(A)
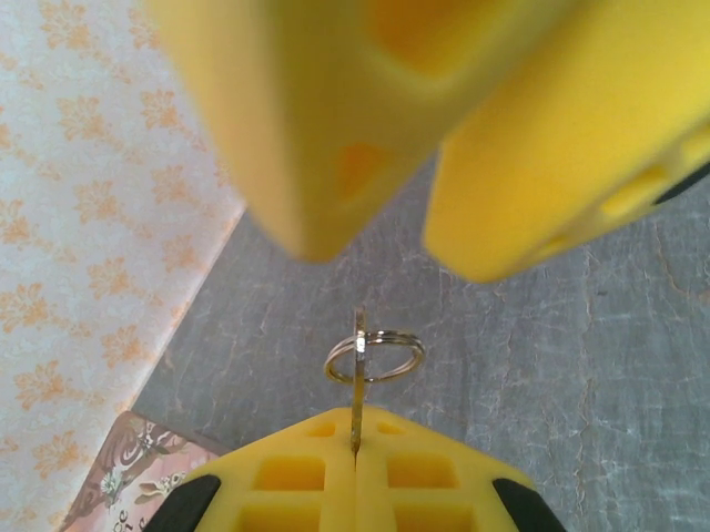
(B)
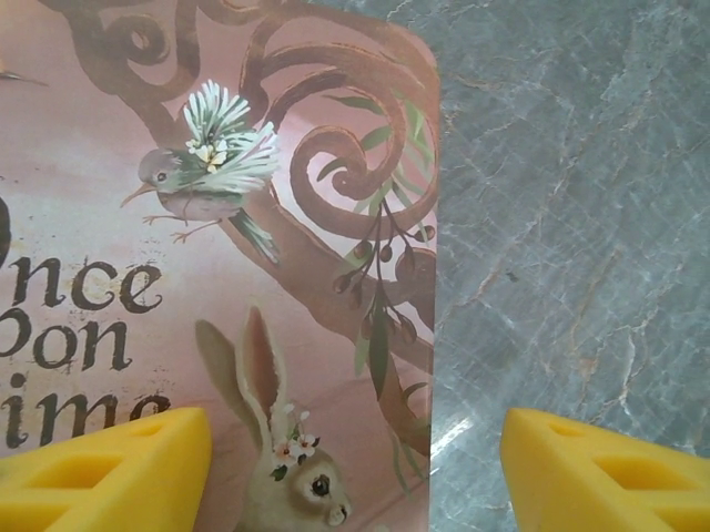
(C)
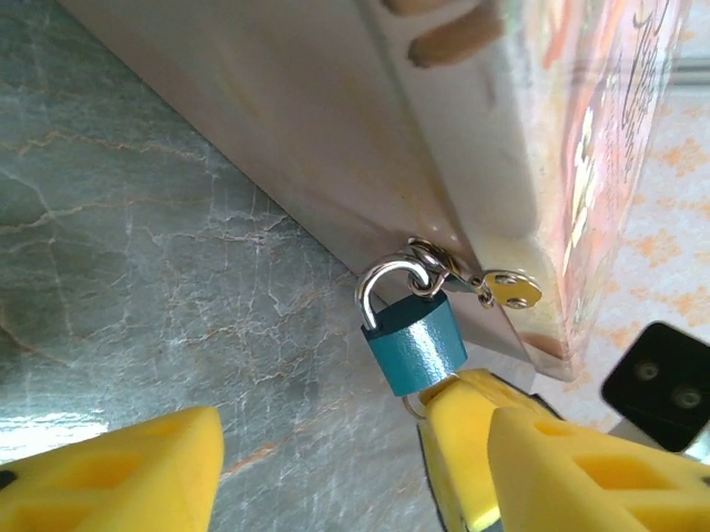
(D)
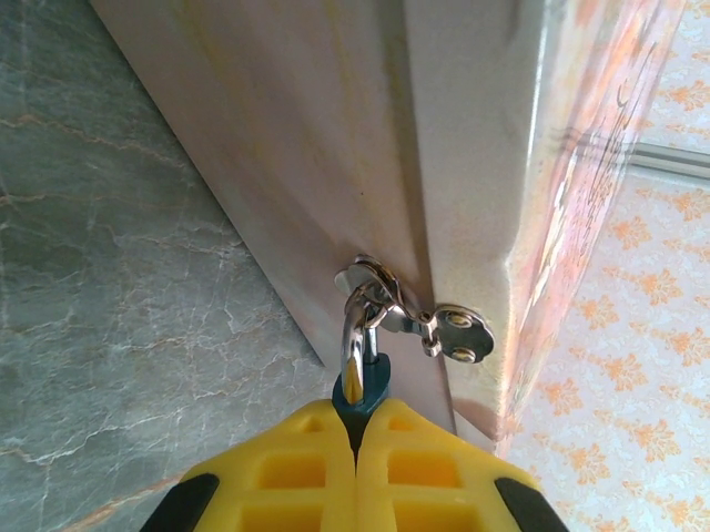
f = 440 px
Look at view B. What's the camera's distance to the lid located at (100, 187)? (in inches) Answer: About 3.8 inches
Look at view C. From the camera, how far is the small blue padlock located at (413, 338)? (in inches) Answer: About 4.5 inches
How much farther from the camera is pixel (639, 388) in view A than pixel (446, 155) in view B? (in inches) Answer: 2.6 inches
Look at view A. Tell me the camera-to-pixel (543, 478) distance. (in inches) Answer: About 11.3 inches
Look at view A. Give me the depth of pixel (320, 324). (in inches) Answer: About 17.9 inches
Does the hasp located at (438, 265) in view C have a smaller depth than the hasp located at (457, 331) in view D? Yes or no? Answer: No
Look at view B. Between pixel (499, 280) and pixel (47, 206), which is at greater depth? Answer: Pixel (499, 280)
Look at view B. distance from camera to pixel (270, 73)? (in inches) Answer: About 4.2 inches
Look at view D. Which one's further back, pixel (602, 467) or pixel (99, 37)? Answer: Pixel (602, 467)
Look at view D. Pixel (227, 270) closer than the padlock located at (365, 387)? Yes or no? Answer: No
